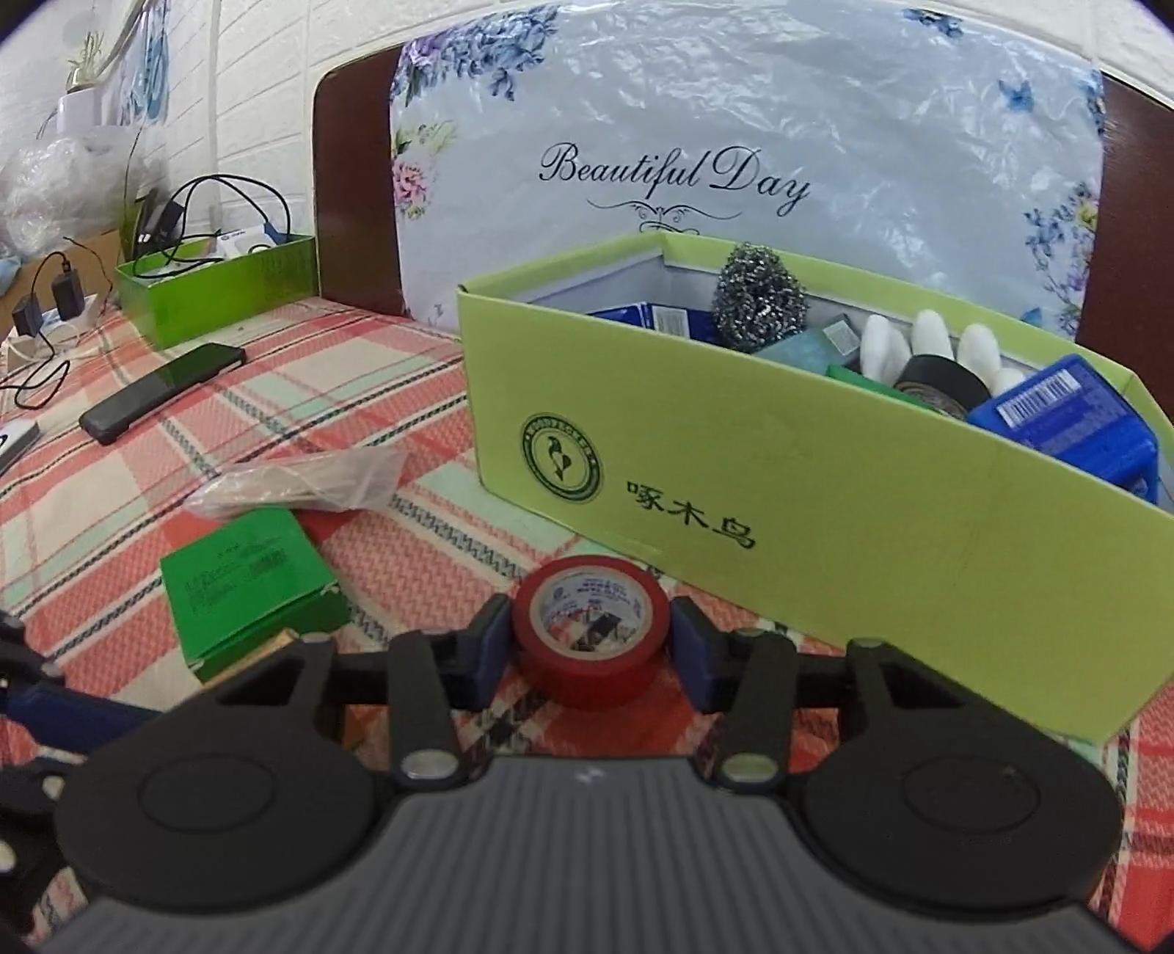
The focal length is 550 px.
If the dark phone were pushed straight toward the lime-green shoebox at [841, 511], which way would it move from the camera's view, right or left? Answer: right
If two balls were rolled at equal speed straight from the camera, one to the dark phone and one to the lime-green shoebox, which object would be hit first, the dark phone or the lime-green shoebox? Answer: the lime-green shoebox
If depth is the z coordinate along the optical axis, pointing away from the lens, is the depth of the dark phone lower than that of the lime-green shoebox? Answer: no
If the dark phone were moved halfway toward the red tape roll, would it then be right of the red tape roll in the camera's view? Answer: no
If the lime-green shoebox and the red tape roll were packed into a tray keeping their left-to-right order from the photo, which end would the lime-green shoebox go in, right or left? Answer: right
